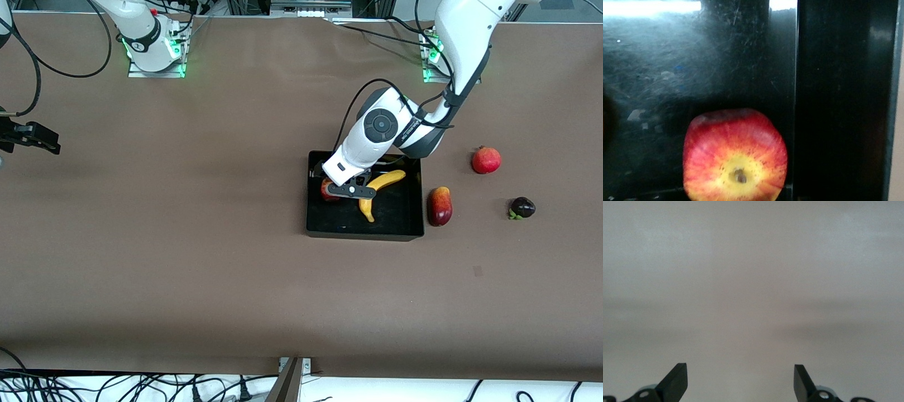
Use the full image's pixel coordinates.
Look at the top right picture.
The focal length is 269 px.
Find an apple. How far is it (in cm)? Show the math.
Location: (735, 163)
Opposite edges: (683, 165), (786, 165)
Span in pixels = 786 − 683 = 103 px
Real span ≈ 6.2 cm
Distance from the camera = focal length × real span ÷ span in pixels = 269 × 6.2 ÷ 103 = 16.2 cm
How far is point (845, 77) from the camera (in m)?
0.155
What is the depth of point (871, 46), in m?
0.133
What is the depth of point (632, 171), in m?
0.205
